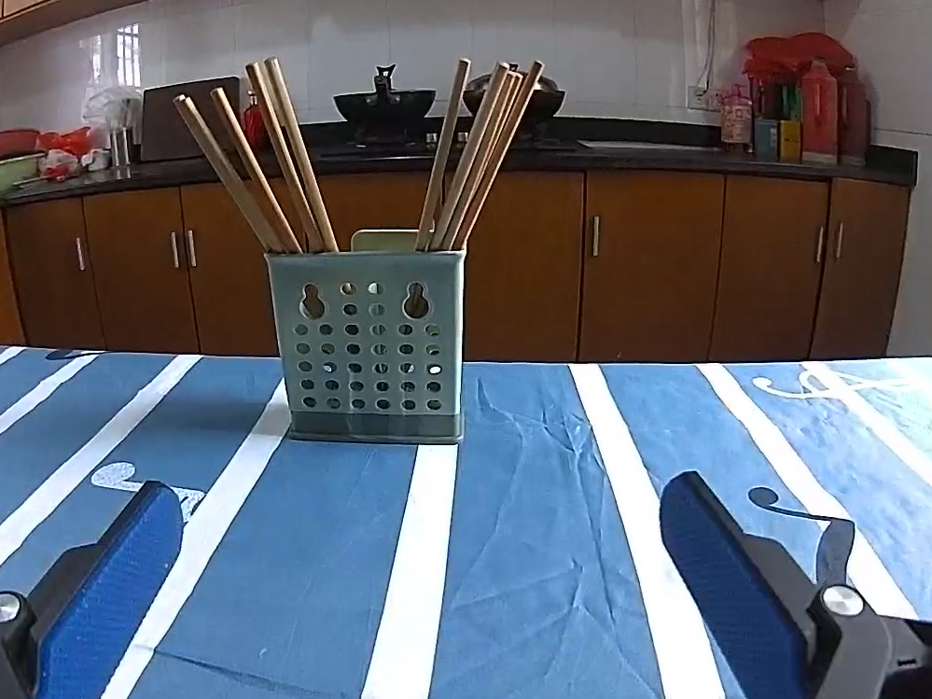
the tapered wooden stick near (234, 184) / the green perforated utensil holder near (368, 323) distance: 13 cm.
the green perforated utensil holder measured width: 13 cm.
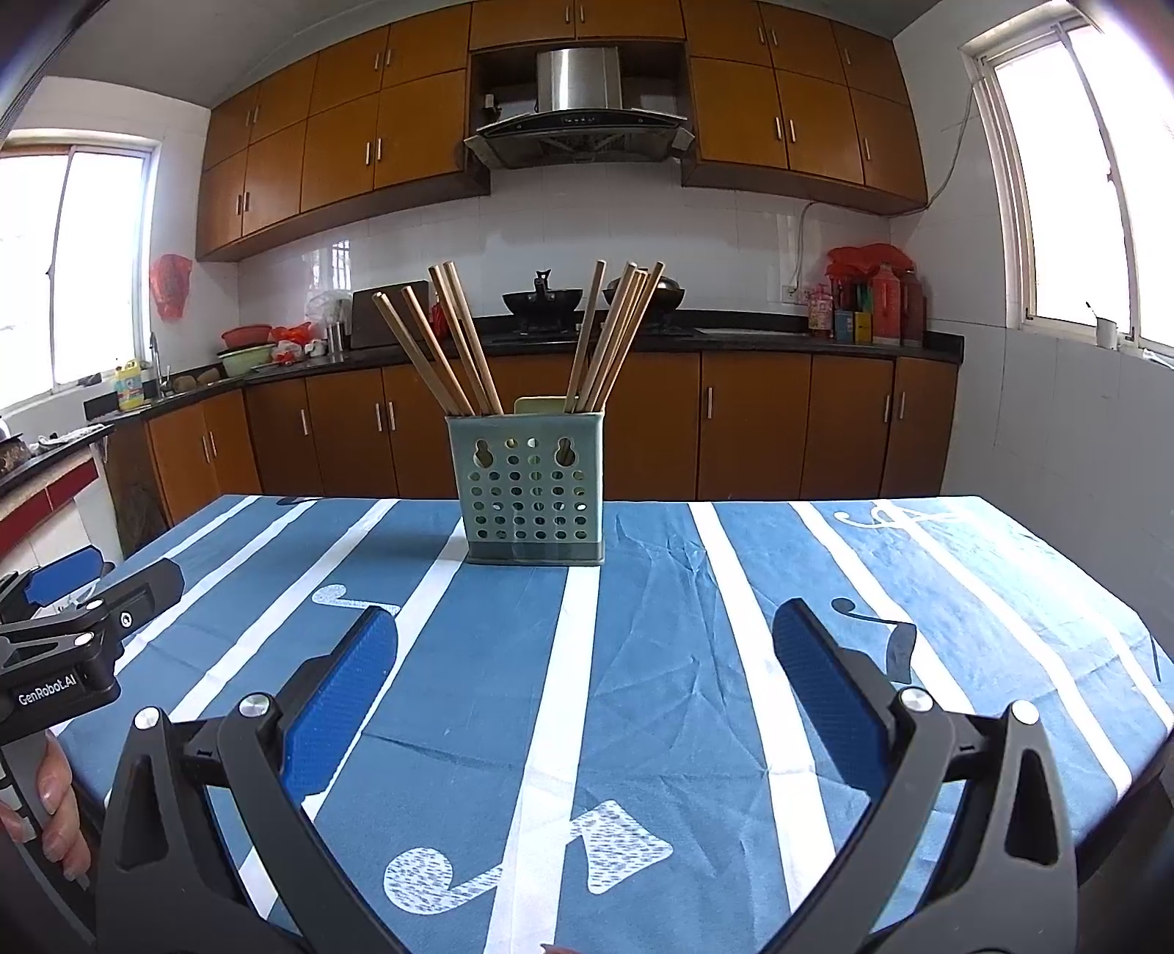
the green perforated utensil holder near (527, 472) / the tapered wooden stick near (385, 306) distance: 18 cm.
